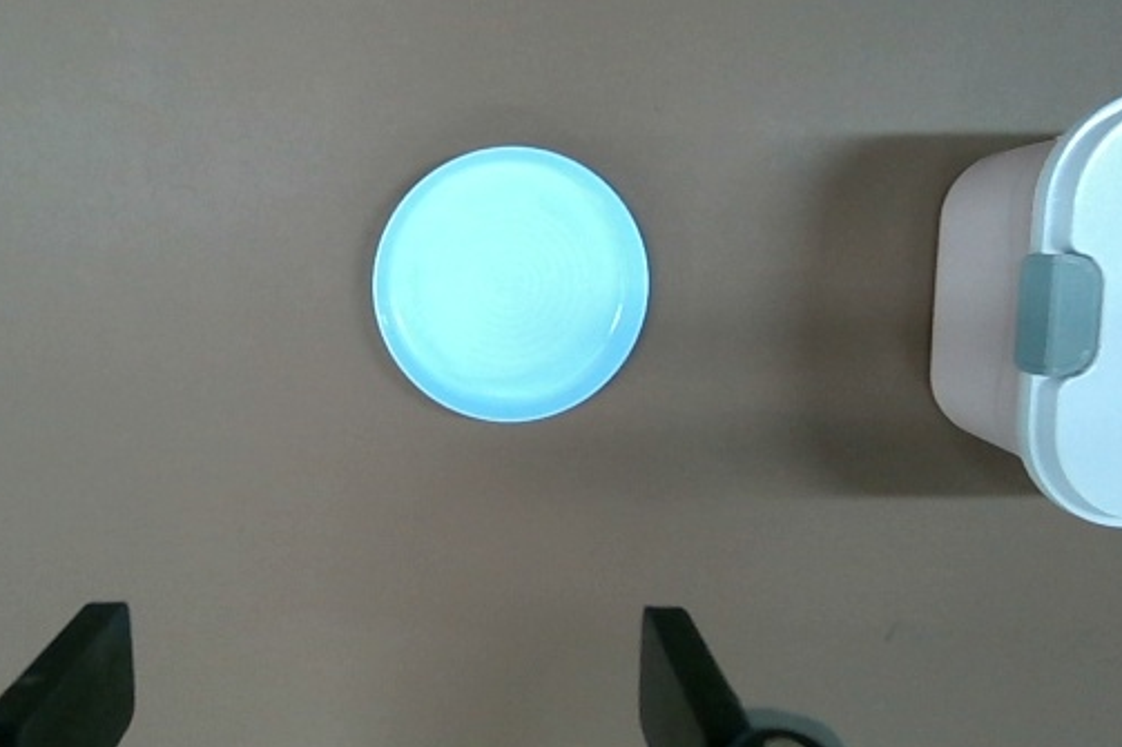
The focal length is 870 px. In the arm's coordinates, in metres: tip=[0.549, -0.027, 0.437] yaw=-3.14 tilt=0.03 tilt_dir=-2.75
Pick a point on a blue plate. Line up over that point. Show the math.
Blue plate: pixel (511, 282)
Going straight down, the gripper lands at: (409, 372)
Gap right in the picture: about 0.071 m
Gap up in the picture: about 0.059 m
Picture right, in the arm's axes = (cos(yaw), sin(yaw)) = (cos(-3.14), sin(-3.14)) = (-1.000, -0.002)
Picture up, in the arm's axes = (-sin(yaw), cos(yaw)) = (0.002, -1.000)
Move = gap right * picture right + gap up * picture up = 0.071 * (-1.000, -0.002) + 0.059 * (0.002, -1.000) = (-0.071, -0.059) m
Target = tip + move = (0.549, -0.027) + (-0.071, -0.059) = (0.478, -0.086) m
Length of the move = sqrt((-0.071)^2 + (-0.059)^2) = 0.092 m
Lined up already (within 0.02 m)? 0.092 >= 0.02, so no
